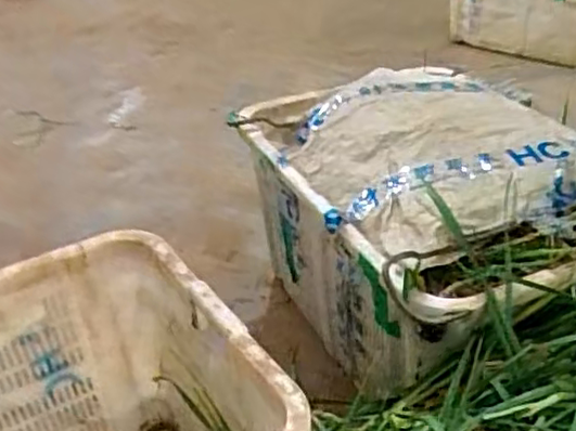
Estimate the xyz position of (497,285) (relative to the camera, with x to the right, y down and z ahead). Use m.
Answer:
(0.247, 0.082, 0.811)

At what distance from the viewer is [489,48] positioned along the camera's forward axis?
2130 millimetres

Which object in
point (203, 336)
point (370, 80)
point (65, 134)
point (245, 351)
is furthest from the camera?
point (65, 134)

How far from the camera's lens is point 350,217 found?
951 mm

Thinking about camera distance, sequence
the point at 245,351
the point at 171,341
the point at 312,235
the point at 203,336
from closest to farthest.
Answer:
the point at 245,351, the point at 203,336, the point at 171,341, the point at 312,235

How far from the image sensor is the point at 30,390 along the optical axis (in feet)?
3.07

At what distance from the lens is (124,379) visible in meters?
1.01

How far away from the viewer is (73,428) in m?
0.99

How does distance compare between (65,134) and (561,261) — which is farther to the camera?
(65,134)

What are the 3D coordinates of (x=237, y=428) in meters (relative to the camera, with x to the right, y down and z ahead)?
(-0.062, 0.259, 0.834)

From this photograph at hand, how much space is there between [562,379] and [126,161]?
123.5 cm

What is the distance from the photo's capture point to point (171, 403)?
41.00 inches

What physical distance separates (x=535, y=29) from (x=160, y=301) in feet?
5.26

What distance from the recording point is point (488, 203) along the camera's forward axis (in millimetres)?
896

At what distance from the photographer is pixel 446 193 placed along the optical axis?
0.91 m

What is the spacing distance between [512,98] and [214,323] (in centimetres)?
65.1

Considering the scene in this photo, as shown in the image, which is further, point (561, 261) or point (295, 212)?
point (295, 212)

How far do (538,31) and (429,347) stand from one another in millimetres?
1554

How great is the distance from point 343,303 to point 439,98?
35.9cm

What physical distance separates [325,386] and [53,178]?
0.90 m

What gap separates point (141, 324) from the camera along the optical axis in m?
0.96

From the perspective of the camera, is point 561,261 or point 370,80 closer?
point 561,261

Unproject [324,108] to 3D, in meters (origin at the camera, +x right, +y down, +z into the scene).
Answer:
(0.061, -0.174, 1.149)
